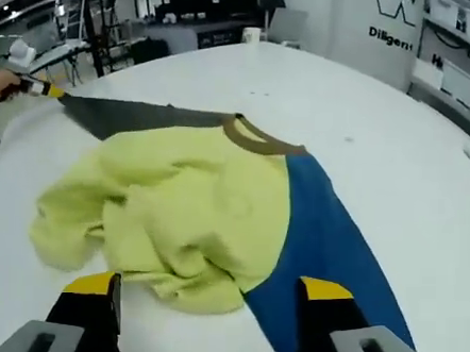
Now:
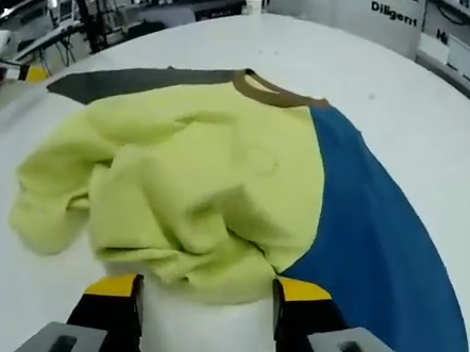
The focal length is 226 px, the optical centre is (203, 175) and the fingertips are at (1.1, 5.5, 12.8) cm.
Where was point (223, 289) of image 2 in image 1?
[204, 303]
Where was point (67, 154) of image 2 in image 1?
[83, 190]
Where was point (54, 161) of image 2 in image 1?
[71, 194]
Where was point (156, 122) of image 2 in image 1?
[157, 168]
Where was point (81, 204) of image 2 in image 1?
[96, 233]
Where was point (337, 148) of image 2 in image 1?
[305, 195]
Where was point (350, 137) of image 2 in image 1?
[319, 185]
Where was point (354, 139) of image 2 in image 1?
[323, 187]
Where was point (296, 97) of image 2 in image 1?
[277, 144]
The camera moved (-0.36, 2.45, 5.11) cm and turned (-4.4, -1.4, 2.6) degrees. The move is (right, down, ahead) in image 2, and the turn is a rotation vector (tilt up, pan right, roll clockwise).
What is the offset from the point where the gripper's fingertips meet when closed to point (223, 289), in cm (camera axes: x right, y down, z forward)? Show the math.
Same point in image 1: (204, 303)
Lens distortion: too large to triangulate
Depth ~ 11.1 cm
Right of the camera ~ 1.1 cm
Down from the camera ~ 6.2 cm
From the fingertips = (right, down, depth) - fingertips = (1.1, 6.2, 11.1) - (1.1, 5.5, 12.8) = (0.0, 0.7, -1.7) cm
Would closing now pinch that exact spot? yes
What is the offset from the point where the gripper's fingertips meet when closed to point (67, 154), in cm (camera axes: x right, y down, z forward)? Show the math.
Same point in image 1: (83, 190)
Lens distortion: too large to triangulate
Depth ~ 16.8 cm
Right of the camera ~ -11.7 cm
Down from the camera ~ -1.8 cm
From the fingertips = (right, down, depth) - fingertips = (-11.7, -1.8, 16.8) - (1.1, 5.5, 12.8) = (-12.8, -7.3, 4.0) cm
Would closing now pinch that exact spot? no
